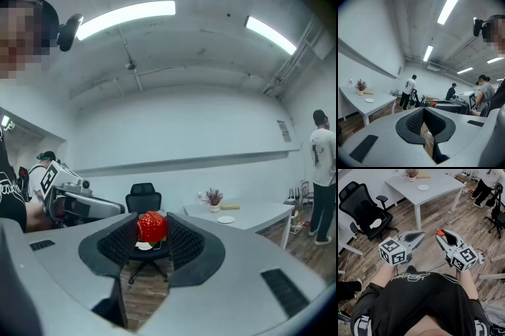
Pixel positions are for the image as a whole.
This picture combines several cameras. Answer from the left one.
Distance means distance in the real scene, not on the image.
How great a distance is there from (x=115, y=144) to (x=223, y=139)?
6.040 feet

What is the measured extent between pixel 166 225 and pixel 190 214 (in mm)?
1109

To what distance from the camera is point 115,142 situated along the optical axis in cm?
153.8

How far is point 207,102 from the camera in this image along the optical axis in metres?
1.638

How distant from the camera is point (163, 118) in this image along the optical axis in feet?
5.207

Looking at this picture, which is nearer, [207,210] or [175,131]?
[207,210]

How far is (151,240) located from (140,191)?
1374mm

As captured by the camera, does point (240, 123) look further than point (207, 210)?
Yes

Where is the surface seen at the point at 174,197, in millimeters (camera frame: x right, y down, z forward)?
(115, 465, 1556)

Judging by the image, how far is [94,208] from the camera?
0.402 ft

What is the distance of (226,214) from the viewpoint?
93.0 cm

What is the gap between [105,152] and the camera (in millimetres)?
1518

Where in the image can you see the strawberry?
(152,226)

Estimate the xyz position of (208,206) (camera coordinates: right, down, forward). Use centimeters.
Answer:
(58.0, 53.9, 133.9)

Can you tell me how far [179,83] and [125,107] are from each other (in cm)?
121.5

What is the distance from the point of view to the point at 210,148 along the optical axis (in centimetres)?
150.9

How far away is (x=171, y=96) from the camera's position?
5.451ft
